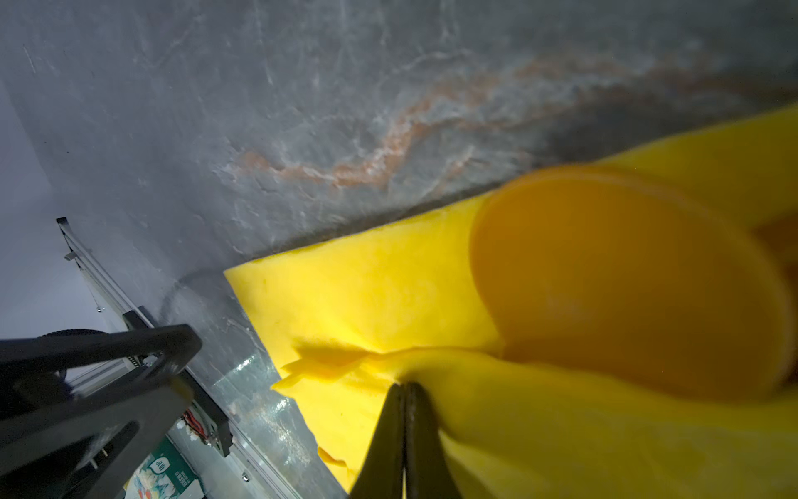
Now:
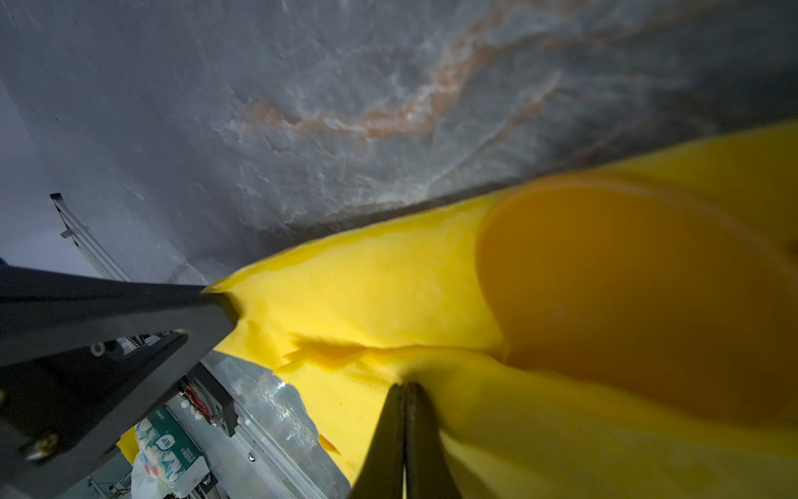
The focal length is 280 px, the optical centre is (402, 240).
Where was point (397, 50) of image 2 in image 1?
[357, 121]
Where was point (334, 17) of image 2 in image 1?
[309, 92]
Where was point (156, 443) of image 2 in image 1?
[150, 466]
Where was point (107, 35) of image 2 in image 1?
[120, 87]
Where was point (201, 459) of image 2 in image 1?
[195, 483]
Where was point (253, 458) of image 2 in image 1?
[247, 478]
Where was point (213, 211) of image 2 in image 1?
[210, 240]
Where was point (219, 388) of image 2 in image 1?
[214, 407]
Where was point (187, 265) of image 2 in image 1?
[186, 287]
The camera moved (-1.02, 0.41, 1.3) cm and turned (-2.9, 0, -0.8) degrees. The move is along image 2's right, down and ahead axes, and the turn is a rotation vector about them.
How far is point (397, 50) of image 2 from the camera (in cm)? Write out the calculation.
Same point in image 1: (357, 121)
Lens distortion: small, but non-square pixels can throw off triangulation
Depth ~ 5.8 cm
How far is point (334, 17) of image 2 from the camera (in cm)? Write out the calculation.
Same point in image 1: (309, 92)
Lens distortion: small, but non-square pixels can throw off triangulation
Depth ~ 6.2 cm
